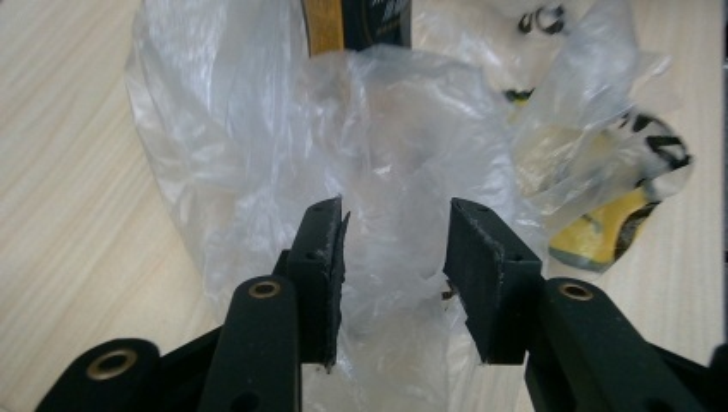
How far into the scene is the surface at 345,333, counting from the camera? 162 millimeters.
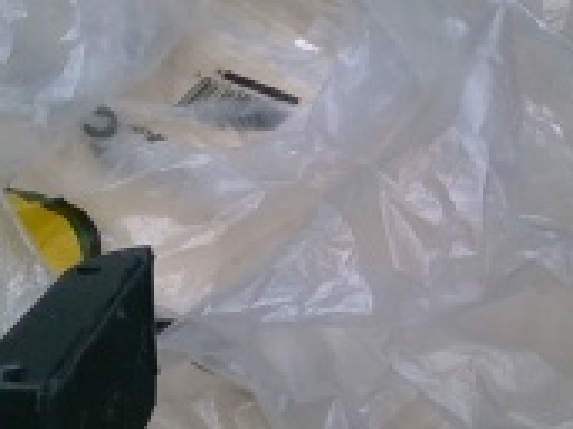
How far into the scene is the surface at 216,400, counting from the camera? 179 millimeters.
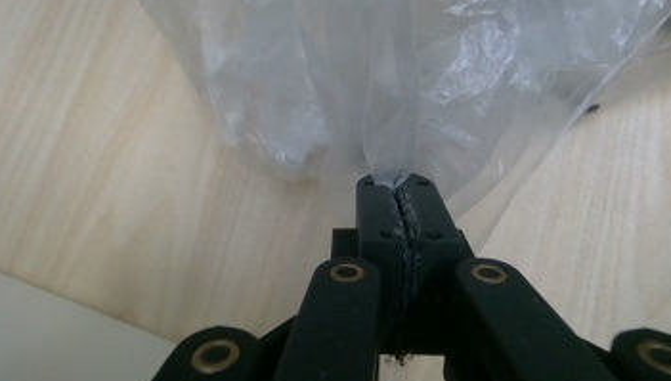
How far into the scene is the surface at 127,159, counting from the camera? 162 millimeters.
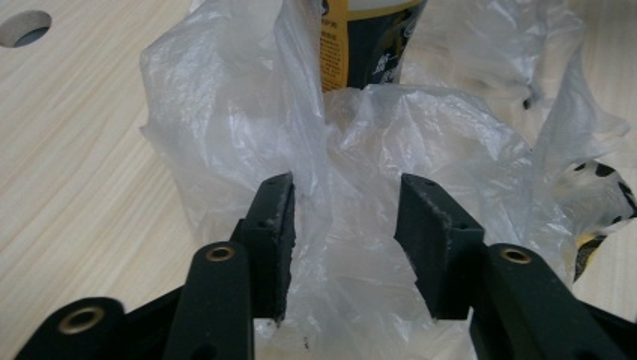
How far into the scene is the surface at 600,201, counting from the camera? 155 millimeters.
